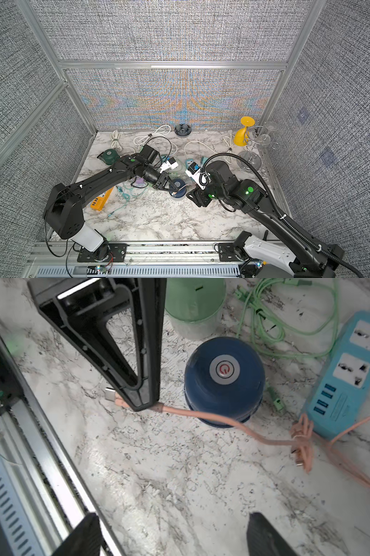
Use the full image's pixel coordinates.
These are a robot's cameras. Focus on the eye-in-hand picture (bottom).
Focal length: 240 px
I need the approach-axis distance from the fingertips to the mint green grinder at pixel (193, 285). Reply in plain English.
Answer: About 23.7 centimetres.
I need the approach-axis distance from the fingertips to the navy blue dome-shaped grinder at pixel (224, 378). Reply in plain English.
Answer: About 15.6 centimetres.
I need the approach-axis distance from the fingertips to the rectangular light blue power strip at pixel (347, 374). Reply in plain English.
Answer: About 21.6 centimetres.
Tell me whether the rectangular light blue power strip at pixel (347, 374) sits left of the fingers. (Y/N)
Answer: N
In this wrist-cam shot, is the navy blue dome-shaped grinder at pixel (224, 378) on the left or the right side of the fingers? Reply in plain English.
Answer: Right, that's it.
